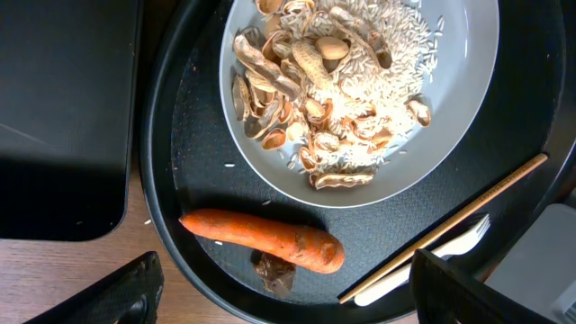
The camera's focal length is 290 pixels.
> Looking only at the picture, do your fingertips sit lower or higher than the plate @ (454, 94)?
Lower.
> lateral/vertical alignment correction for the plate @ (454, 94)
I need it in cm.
Right by 12.4 centimeters and up by 2.3 centimeters.
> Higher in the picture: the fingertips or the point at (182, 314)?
The fingertips.
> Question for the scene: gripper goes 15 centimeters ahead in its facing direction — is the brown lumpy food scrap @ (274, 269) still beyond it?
No.
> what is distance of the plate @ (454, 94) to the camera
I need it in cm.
About 21.5 centimeters.
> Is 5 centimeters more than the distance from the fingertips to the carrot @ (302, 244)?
No.
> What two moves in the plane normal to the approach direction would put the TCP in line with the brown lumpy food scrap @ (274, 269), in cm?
Left by 1.0 centimeters and down by 10.7 centimeters.
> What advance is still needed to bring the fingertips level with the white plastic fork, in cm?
About 15.5 centimeters.
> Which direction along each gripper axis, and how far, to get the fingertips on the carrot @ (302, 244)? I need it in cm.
Right by 1.1 centimeters, down by 7.9 centimeters and forward by 9.9 centimeters.
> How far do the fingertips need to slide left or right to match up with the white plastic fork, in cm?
Right by 17.7 centimeters.
